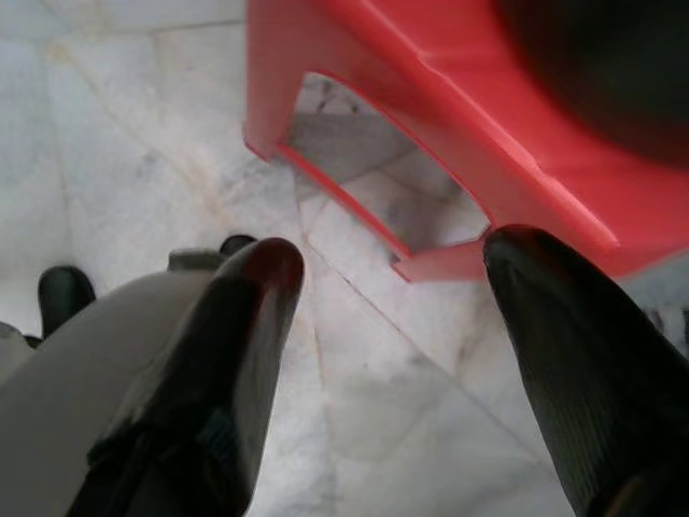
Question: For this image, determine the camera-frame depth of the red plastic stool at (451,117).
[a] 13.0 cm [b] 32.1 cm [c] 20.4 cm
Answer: [c]

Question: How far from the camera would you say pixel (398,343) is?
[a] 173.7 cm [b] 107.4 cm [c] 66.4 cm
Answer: [c]

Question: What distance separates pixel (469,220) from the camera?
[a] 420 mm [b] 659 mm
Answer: [b]

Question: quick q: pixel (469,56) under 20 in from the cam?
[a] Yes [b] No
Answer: [a]

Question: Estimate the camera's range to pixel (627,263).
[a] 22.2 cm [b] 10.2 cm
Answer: [a]

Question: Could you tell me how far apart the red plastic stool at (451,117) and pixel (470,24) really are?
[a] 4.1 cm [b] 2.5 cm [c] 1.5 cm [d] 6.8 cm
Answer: [a]

